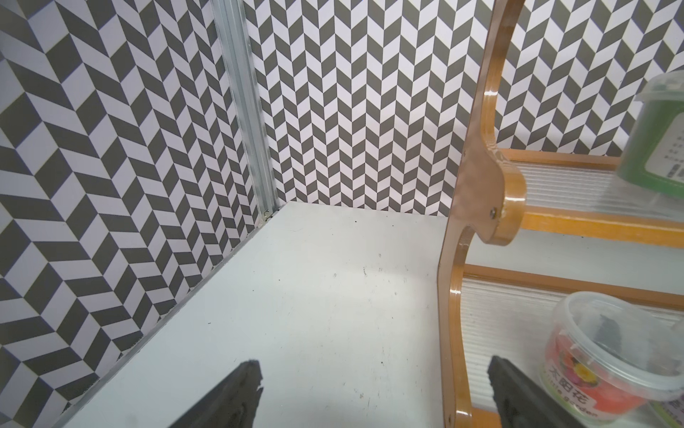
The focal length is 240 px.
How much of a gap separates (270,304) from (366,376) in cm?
14.1

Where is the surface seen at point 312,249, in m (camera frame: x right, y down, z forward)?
(-0.079, 0.029, 0.381)

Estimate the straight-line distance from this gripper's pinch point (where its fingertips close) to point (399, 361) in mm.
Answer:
157

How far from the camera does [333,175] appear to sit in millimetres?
504

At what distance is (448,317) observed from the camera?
0.221m

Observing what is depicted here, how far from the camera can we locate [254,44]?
41.0cm

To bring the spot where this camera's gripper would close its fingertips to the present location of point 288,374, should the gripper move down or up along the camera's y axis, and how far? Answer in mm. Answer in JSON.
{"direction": "down", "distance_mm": 75}

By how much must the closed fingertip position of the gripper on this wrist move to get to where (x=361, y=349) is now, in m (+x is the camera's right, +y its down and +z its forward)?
(-0.002, 0.062, 0.146)

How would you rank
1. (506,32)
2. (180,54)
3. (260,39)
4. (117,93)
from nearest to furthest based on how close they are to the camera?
(506,32)
(117,93)
(180,54)
(260,39)

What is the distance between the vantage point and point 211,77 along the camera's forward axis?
36.1 centimetres

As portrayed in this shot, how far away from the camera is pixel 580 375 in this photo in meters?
0.162

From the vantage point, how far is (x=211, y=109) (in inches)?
14.50

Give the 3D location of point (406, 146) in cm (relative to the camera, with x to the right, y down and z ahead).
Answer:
(8.3, -14.9, 45.4)

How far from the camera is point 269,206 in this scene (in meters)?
0.517

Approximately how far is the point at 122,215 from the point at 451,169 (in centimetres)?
49.1

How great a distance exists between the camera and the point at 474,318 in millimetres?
263

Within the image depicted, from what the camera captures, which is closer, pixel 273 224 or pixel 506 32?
pixel 506 32

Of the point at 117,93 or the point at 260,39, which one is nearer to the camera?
the point at 117,93

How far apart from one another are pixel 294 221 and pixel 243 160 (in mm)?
145

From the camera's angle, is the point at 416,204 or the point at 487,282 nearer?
the point at 487,282

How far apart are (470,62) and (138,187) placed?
486 mm

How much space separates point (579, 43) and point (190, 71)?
1.808 feet

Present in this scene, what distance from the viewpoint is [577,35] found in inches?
13.45

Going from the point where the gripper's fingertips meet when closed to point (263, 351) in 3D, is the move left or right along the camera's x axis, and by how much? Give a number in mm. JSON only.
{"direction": "left", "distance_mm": 101}

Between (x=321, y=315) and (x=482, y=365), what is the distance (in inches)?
6.61

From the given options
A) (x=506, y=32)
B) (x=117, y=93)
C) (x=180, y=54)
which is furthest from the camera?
(x=180, y=54)

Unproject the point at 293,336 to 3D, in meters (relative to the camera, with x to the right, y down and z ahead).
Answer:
(-0.075, 0.106, 0.255)
